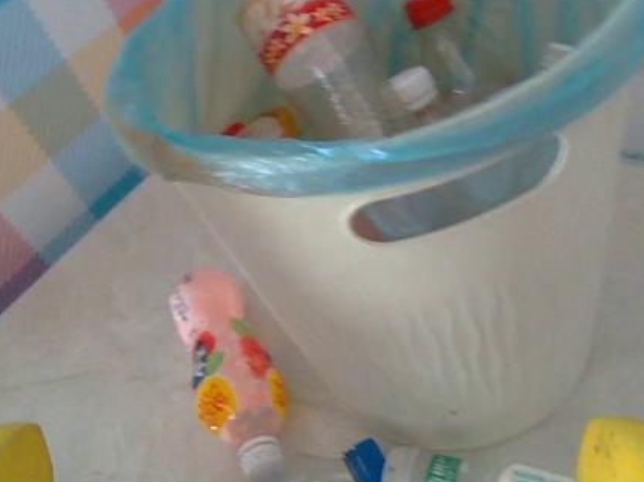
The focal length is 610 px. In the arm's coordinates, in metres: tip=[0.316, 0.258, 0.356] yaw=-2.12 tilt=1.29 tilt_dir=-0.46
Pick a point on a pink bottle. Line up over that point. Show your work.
Pink bottle: at (225, 353)
Where the gripper would land: below the image
Offset right in the image ≈ -0.146 m
Offset up in the image ≈ 0.231 m
Image right, in the arm's axes = (cos(yaw), sin(yaw)) = (cos(-2.12), sin(-2.12)) = (-0.522, -0.853)
Image up, in the arm's axes = (-sin(yaw), cos(yaw)) = (0.853, -0.522)
Move = offset right × image right + offset up × image up = -0.146 × (-0.522, -0.853) + 0.231 × (0.853, -0.522) = (0.273, 0.004) m
New position = tip + move = (0.316, 0.258) + (0.273, 0.004) = (0.589, 0.262) m
Length of the move = √(0.273² + 0.004²) = 0.273 m
Lined up before moving (within 0.02 m)? 0.273 ≥ 0.02, so no
